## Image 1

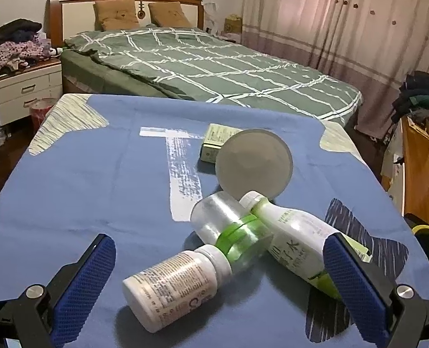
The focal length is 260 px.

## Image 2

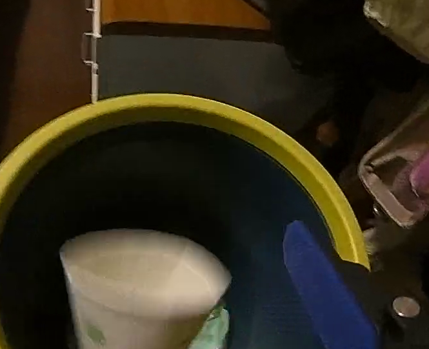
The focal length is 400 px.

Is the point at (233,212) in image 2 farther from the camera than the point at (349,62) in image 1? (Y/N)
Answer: N
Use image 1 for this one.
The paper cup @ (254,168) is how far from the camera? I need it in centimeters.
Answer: 31.7cm
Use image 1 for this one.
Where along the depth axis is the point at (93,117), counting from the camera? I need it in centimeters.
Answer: 42.6cm
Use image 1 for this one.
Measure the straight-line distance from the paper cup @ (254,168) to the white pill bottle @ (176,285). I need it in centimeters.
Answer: 18.3cm
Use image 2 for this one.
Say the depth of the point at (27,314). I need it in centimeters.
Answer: 23.1cm
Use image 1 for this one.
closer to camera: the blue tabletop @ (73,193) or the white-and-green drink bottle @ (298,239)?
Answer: the white-and-green drink bottle
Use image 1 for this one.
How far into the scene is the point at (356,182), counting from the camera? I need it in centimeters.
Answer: 41.3cm
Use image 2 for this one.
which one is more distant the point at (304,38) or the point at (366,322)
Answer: the point at (304,38)
